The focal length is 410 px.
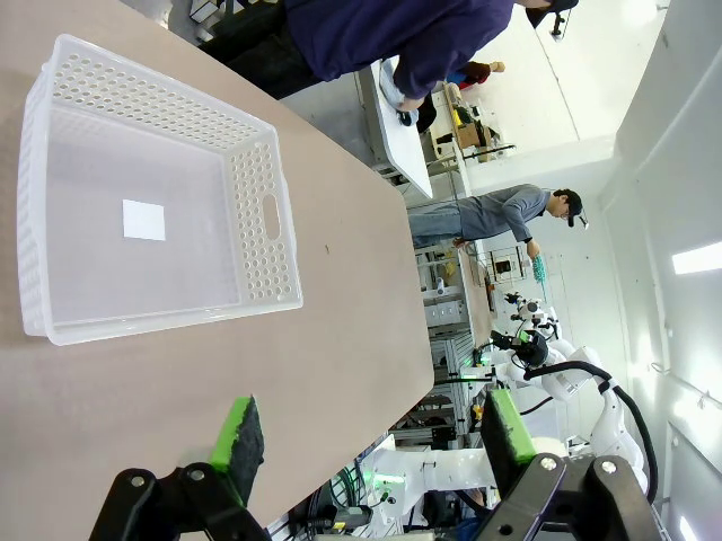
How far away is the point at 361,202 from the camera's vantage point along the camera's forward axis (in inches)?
45.56

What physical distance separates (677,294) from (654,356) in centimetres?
93.2

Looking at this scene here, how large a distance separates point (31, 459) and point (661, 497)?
17.810 ft

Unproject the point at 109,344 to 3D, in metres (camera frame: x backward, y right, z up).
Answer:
(-0.319, -0.216, -0.058)

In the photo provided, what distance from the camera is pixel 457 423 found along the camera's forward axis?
8.293ft

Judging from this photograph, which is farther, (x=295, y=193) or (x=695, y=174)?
(x=695, y=174)

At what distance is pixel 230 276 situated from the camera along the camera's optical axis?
20.64 inches

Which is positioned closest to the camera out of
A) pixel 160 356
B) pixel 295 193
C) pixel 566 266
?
pixel 160 356

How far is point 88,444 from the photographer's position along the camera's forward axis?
26.9 centimetres

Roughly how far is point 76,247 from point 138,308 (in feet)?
0.292

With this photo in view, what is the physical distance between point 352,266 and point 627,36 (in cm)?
412.3

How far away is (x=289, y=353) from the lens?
633 mm

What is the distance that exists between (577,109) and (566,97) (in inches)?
6.72

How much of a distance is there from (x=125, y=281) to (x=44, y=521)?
23.4 cm

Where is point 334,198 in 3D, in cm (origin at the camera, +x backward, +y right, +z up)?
(-96.7, -4.2, 19.3)

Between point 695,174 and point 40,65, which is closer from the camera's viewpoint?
point 40,65

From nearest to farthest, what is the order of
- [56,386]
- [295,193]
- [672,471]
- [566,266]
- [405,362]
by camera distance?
1. [56,386]
2. [295,193]
3. [405,362]
4. [672,471]
5. [566,266]

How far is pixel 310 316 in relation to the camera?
0.736m

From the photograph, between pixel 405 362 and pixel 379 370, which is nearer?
pixel 379 370

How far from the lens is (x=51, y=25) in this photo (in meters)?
0.267

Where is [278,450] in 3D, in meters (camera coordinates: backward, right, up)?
(-0.539, -0.105, -0.242)

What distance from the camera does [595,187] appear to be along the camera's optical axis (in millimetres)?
4257

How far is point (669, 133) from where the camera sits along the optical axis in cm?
260.5
